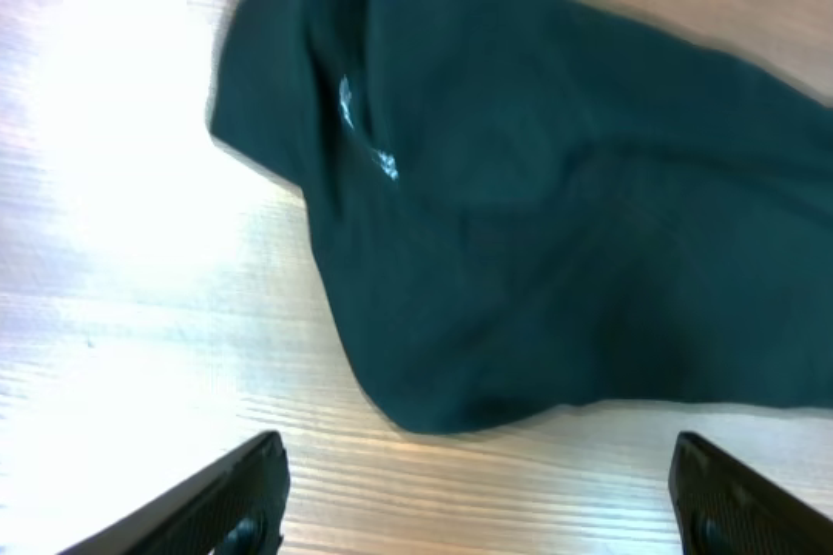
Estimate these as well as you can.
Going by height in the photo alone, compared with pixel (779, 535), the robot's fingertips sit higher.
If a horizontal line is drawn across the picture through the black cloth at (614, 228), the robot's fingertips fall below it.
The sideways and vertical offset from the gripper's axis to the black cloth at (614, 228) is 3.6 inches right and 1.9 inches down.
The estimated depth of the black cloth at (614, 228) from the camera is 13.6 inches.
